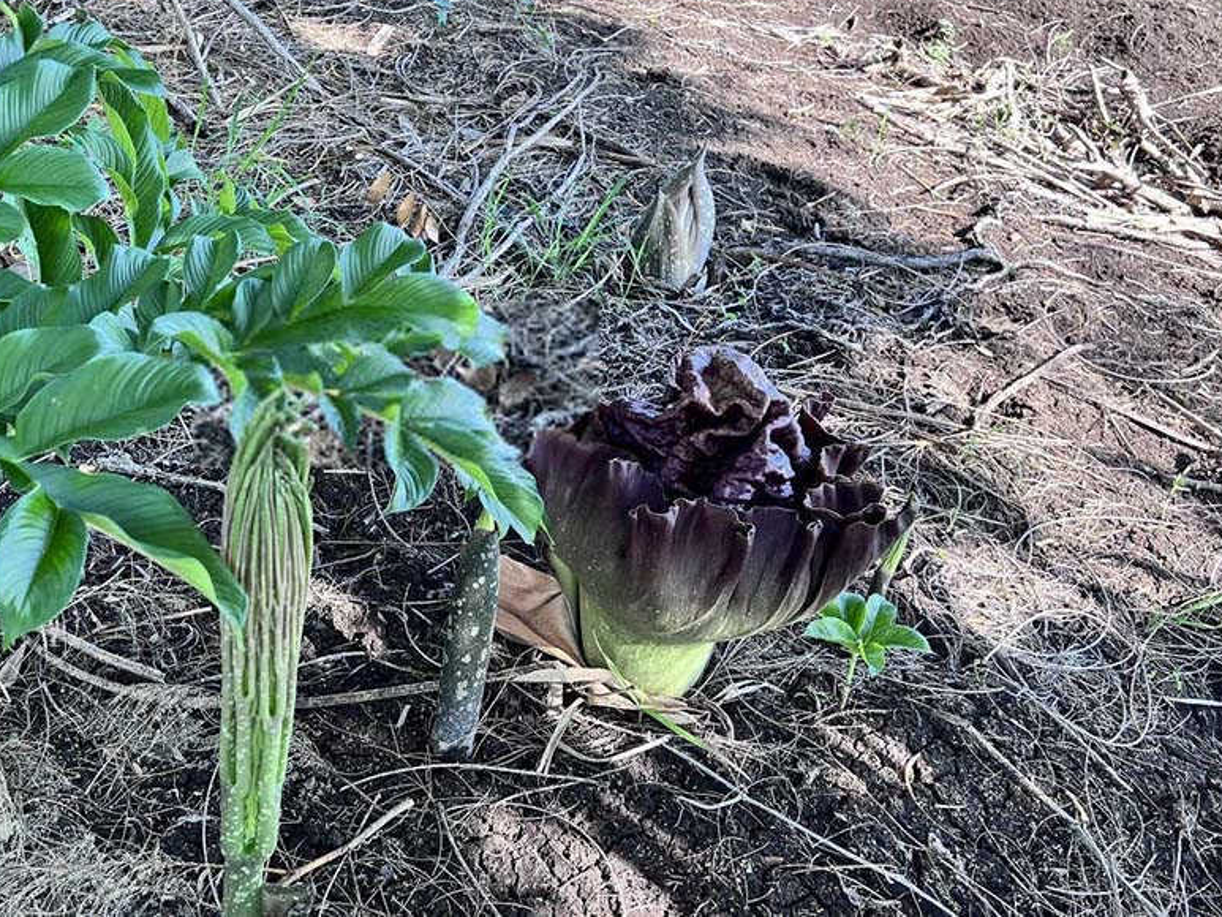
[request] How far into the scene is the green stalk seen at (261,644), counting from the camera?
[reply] about 3.8 feet
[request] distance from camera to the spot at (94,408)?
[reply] about 3.4 feet
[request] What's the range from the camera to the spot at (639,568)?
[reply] about 4.8 feet
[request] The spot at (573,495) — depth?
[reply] about 4.8 feet
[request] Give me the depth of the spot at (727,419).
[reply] about 4.8 feet
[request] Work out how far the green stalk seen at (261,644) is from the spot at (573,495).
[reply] about 1.3 feet
